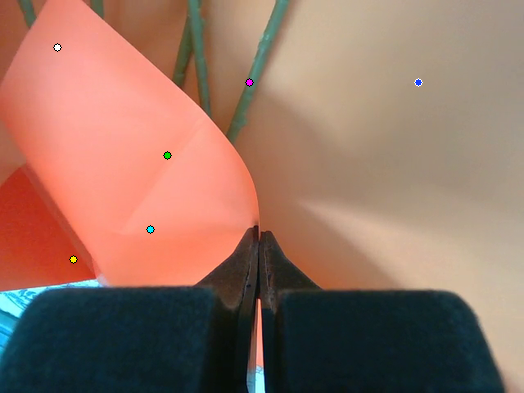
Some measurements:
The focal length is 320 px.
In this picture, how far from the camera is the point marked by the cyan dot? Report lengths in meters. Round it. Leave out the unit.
0.17
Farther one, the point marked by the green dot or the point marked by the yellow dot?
point marked by the yellow dot
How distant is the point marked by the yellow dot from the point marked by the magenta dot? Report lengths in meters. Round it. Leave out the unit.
0.14
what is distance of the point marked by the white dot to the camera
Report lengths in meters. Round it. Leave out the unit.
0.14
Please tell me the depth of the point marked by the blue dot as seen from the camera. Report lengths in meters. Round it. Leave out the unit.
0.12
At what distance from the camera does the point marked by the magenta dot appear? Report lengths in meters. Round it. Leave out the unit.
0.14
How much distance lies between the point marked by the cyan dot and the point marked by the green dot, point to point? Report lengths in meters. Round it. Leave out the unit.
0.04
